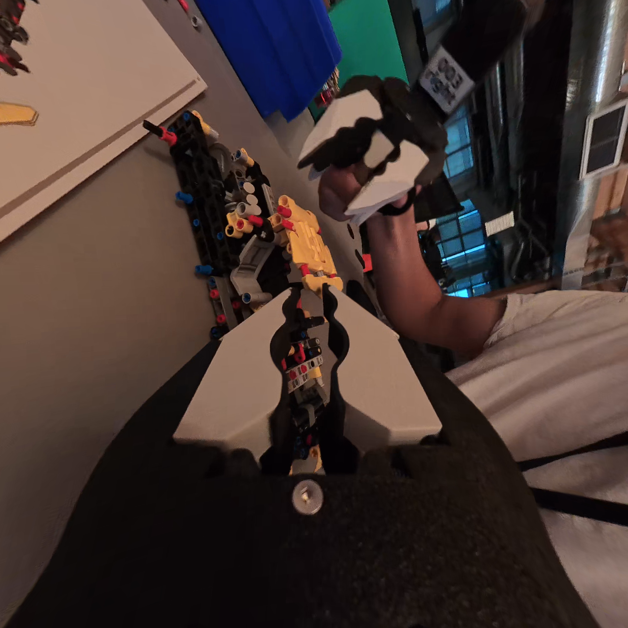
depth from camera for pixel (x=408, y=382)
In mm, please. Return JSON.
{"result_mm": 78}
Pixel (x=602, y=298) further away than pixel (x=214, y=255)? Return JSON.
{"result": true}
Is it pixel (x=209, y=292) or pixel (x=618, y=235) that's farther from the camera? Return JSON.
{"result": "pixel (x=618, y=235)"}
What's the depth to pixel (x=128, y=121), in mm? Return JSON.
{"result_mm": 151}
